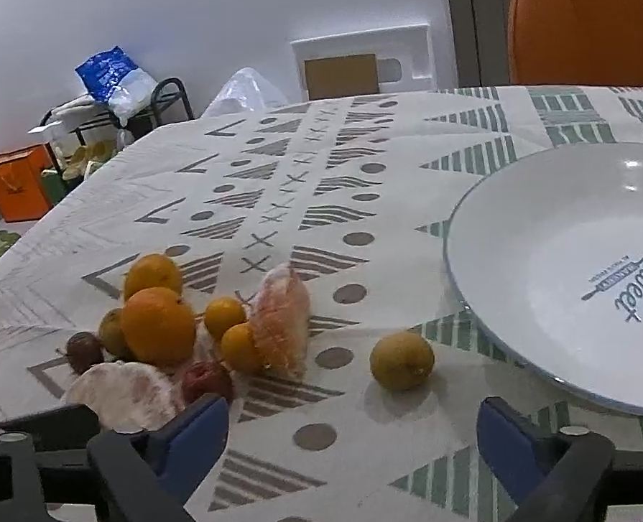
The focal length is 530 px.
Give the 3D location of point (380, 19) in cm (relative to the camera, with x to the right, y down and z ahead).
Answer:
(18.1, -77.8, 159.3)

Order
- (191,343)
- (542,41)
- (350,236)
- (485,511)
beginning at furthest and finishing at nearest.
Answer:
(542,41)
(350,236)
(191,343)
(485,511)

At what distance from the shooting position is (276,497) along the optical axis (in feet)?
0.658

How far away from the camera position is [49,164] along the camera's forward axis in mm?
2193

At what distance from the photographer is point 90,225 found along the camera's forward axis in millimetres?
443

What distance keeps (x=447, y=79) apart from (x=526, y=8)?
1.094 meters

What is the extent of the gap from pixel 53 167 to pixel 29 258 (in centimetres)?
199.9

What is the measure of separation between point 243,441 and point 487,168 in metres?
0.252

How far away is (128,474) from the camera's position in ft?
0.247

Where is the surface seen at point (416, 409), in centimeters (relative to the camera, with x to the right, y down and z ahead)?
(4.0, 6.4, 22.1)

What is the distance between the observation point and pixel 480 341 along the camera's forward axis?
24.3 cm

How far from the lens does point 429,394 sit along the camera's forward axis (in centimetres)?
22.6

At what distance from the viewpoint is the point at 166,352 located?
0.269 meters

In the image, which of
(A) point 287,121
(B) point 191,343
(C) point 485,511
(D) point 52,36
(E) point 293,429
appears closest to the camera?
(C) point 485,511

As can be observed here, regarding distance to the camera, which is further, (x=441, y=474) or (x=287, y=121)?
(x=287, y=121)

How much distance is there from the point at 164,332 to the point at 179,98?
5.882 ft

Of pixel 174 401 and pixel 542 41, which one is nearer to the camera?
pixel 174 401

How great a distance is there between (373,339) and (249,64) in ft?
5.649

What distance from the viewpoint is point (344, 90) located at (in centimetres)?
172.0

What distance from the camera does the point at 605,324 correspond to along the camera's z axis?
0.227 meters

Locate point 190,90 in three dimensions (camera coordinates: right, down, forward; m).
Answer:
(-0.497, -0.642, 1.916)

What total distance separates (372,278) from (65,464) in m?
0.230

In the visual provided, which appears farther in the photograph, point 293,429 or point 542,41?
point 542,41
